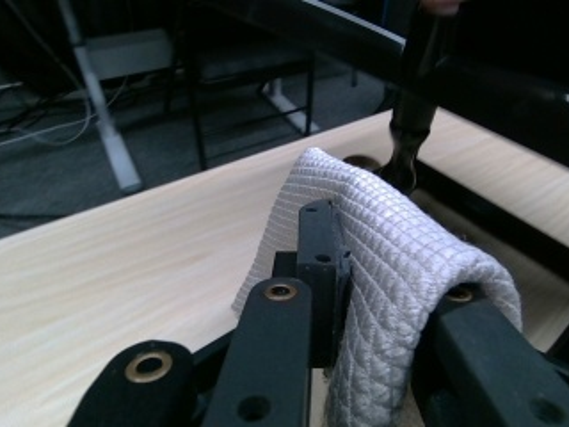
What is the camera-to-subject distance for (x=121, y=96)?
186.8cm

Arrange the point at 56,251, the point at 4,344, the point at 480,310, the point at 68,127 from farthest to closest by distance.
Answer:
1. the point at 68,127
2. the point at 56,251
3. the point at 4,344
4. the point at 480,310

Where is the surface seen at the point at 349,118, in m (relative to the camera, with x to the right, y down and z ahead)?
(0.300, -0.437, 1.758)

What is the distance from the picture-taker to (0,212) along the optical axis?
1313mm

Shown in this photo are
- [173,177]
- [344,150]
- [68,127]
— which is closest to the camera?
[344,150]

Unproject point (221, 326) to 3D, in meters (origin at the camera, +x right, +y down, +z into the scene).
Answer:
(-0.048, 0.087, 0.300)

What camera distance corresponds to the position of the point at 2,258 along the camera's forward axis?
352mm

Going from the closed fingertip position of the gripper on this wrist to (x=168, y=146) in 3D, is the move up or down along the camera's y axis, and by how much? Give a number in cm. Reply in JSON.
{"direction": "up", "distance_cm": 27.7}

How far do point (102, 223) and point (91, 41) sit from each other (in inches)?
51.37

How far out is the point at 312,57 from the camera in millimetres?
1281

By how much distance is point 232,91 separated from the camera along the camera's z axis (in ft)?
6.38

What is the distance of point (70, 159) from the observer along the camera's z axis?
5.019 feet

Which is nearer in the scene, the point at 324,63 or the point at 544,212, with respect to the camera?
the point at 544,212

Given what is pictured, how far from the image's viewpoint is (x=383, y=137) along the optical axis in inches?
19.64

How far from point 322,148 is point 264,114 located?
136.2 centimetres

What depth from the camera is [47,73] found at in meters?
1.69

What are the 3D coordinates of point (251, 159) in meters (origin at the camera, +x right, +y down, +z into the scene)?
(-0.038, -0.064, 0.462)

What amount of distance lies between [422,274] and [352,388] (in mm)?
25

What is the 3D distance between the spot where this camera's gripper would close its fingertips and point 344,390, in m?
0.05

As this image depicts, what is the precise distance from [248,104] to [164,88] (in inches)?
17.06

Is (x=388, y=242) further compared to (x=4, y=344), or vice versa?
(x=4, y=344)

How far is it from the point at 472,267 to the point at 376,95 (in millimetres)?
2001

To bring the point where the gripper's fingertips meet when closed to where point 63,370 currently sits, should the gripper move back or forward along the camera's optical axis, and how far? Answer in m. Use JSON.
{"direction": "forward", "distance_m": 0.164}

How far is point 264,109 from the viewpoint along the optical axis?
5.976ft

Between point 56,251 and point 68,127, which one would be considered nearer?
point 56,251

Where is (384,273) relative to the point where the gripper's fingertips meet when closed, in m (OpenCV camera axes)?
(0.003, 0.005, -0.034)

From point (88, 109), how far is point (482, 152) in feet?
5.65
